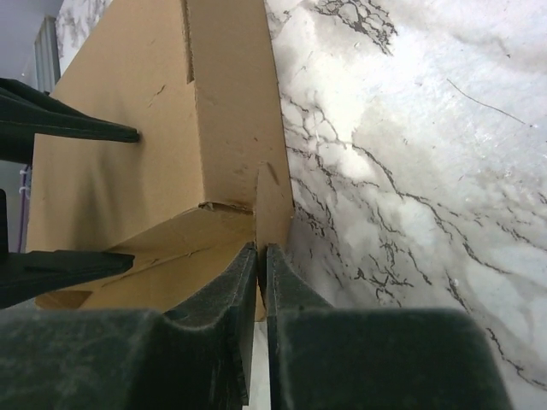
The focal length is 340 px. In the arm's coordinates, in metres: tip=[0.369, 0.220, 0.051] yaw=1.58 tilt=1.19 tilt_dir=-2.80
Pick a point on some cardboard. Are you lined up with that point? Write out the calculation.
Cardboard: pixel (177, 70)
Where the gripper would land if it went straight down: (309, 254)
Offset right in the picture ≈ -0.029 m
Offset up in the picture ≈ 0.088 m
Picture right, in the arm's axes = (cos(yaw), sin(yaw)) = (cos(1.58), sin(1.58)) = (-0.009, 1.000)
Picture up, in the arm's axes = (-sin(yaw), cos(yaw)) = (-1.000, -0.009)
Move = offset right × picture right + offset up × picture up = -0.029 × (-0.009, 1.000) + 0.088 × (-1.000, -0.009) = (-0.088, -0.030) m
Target = tip + move = (0.369, 0.220) + (-0.088, -0.030) = (0.281, 0.190) m
Distance to move = √((-0.088)² + (-0.030)²) = 0.093 m
Lined up (within 0.02 m)? 0.093 ≥ 0.02, so no
